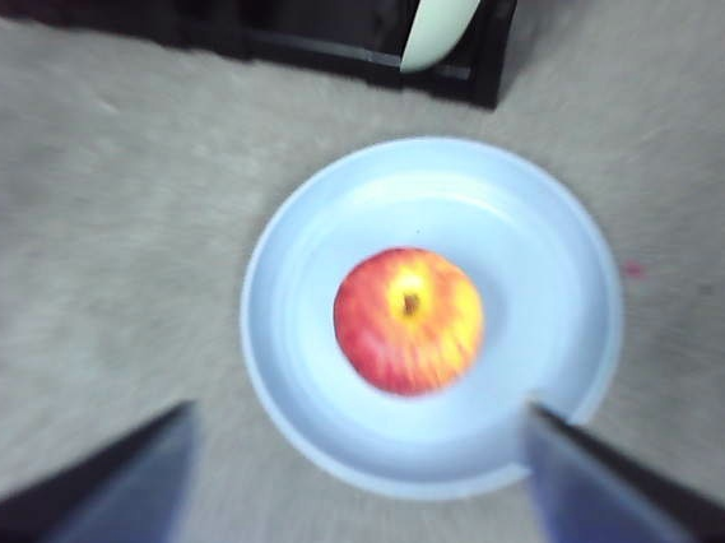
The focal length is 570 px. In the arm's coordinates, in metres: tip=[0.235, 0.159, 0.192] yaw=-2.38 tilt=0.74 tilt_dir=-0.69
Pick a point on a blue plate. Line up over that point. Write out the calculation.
Blue plate: at (463, 200)
Spot straight below the gripper: (393, 474)
Error right in the picture ≈ 0.042 m
Error up in the picture ≈ 0.157 m
Picture right, in the arm's axes = (cos(yaw), sin(yaw)) = (cos(-2.38), sin(-2.38)) = (-0.724, -0.690)
Picture up, in the arm's axes = (-sin(yaw), cos(yaw)) = (0.690, -0.724)
Move = error right × picture right + error up × picture up = 0.042 × (-0.724, -0.690) + 0.157 × (0.690, -0.724) = (0.078, -0.143) m
New position = tip + move = (0.235, 0.159) + (0.078, -0.143) = (0.313, 0.016) m
Distance to move = √(0.078² + (-0.143)²) = 0.163 m
Lined up before moving (within 0.02 m)? 0.163 ≥ 0.02, so no
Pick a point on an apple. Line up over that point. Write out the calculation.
Apple: at (409, 319)
Spot straight below the gripper: (393, 474)
Error right in the picture ≈ 0.009 m
Error up in the picture ≈ 0.062 m
Picture right, in the arm's axes = (cos(yaw), sin(yaw)) = (cos(-2.38), sin(-2.38)) = (-0.724, -0.690)
Picture up, in the arm's axes = (-sin(yaw), cos(yaw)) = (0.690, -0.724)
Move = error right × picture right + error up × picture up = 0.009 × (-0.724, -0.690) + 0.062 × (0.690, -0.724) = (0.036, -0.051) m
New position = tip + move = (0.235, 0.159) + (0.036, -0.051) = (0.271, 0.108) m
Distance to move = √(0.036² + (-0.051)²) = 0.062 m
Lined up before moving (within 0.02 m)? 0.062 ≥ 0.02, so no
